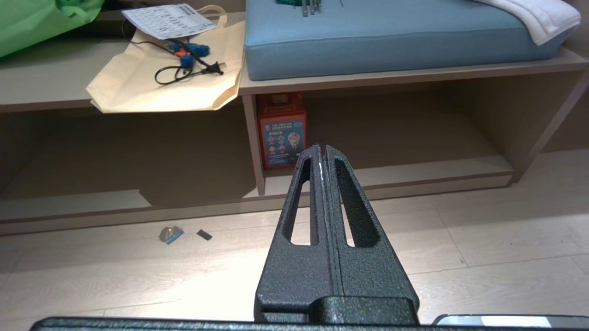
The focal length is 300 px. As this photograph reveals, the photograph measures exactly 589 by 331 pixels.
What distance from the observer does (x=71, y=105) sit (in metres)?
0.62

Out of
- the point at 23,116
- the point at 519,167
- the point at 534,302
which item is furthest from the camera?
the point at 23,116

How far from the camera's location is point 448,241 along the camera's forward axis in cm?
84.0

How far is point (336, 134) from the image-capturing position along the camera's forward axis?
3.500 feet

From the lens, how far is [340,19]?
649 millimetres

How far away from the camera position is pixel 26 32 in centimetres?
70.6

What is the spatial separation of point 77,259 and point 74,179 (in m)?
0.26

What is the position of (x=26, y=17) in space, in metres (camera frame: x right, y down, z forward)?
(-0.631, -0.353, 0.703)

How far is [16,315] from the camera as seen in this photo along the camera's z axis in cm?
72.5

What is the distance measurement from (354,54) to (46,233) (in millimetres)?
1003

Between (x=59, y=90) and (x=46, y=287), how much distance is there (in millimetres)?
514

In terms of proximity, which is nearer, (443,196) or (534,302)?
(534,302)

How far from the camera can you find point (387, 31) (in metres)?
0.63

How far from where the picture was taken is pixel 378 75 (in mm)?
663

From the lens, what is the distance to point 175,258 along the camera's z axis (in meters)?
0.82

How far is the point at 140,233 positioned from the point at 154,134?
1.228ft

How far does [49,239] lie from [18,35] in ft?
1.81

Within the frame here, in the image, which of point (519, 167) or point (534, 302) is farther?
point (519, 167)

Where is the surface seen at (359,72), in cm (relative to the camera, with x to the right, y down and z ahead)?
(14.3, -21.2, 66.8)

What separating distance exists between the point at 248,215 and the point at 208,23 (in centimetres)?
58.6

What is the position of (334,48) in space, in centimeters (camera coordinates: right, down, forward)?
(8.3, -25.0, 62.5)

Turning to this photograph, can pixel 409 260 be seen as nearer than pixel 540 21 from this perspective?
No

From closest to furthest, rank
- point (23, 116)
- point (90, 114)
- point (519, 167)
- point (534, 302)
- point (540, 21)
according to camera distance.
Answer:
point (540, 21)
point (534, 302)
point (519, 167)
point (23, 116)
point (90, 114)
